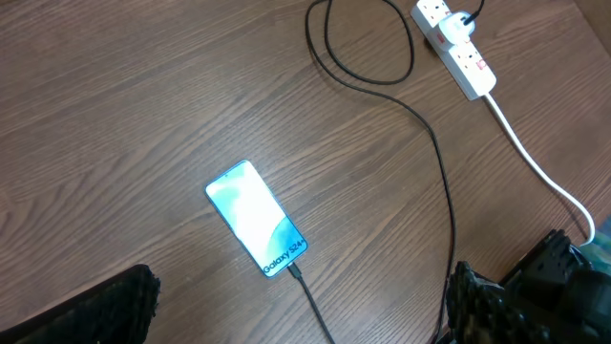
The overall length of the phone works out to 158 mm.
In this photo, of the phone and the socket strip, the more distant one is the socket strip.
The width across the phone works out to 73 mm.
